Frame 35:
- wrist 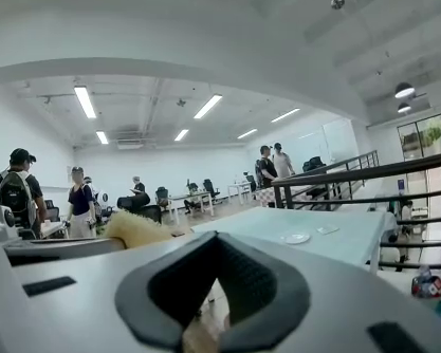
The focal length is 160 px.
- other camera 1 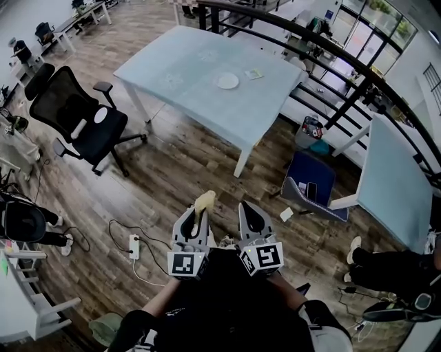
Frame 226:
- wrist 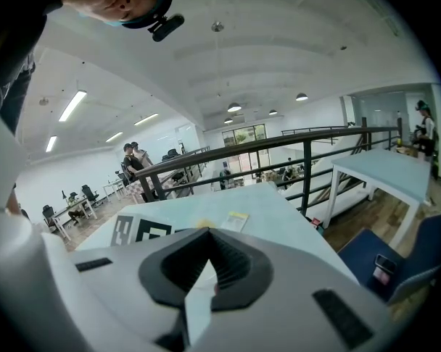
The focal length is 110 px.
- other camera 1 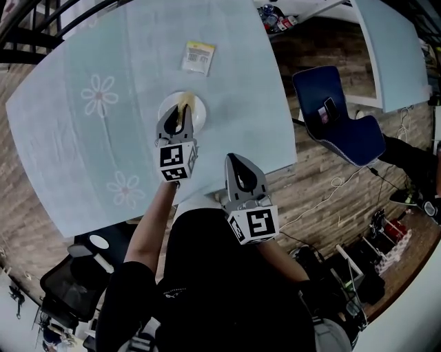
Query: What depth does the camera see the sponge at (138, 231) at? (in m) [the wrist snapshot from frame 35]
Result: 0.14 meters
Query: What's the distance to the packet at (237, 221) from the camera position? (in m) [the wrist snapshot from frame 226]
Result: 0.41 meters
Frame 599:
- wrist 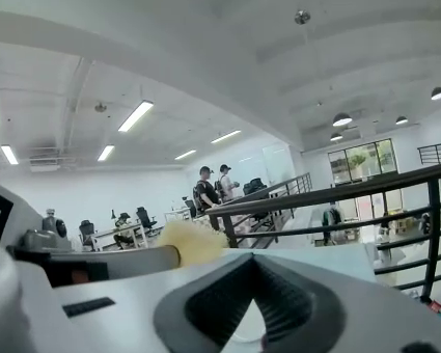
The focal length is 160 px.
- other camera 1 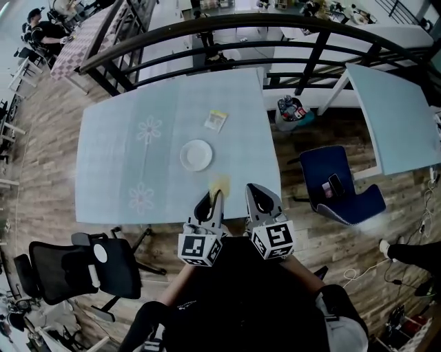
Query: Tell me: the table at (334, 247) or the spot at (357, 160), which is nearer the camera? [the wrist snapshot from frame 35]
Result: the table at (334, 247)
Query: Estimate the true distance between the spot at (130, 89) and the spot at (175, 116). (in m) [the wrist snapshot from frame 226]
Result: 2.16 meters
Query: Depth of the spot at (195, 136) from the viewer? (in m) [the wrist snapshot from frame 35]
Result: 5.56 meters
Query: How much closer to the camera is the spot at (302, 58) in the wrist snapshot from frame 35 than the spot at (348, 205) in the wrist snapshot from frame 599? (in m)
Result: 2.31 meters
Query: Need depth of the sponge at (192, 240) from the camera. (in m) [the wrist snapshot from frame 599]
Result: 0.15 meters
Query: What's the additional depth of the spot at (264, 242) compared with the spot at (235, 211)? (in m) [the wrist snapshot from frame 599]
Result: 0.86 meters
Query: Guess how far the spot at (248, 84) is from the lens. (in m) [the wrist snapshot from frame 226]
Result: 3.70 meters
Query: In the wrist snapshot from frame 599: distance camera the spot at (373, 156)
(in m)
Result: 3.89 meters
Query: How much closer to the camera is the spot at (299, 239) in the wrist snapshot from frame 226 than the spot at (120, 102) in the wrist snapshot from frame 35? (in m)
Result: 2.90 meters
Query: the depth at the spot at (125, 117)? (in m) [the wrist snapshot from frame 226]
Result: 3.27 meters
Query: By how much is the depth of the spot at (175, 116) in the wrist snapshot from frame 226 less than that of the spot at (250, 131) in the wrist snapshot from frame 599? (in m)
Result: 1.09 meters
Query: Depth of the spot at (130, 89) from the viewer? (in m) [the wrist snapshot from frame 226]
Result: 2.07 meters
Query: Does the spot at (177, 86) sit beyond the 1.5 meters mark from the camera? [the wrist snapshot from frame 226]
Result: yes
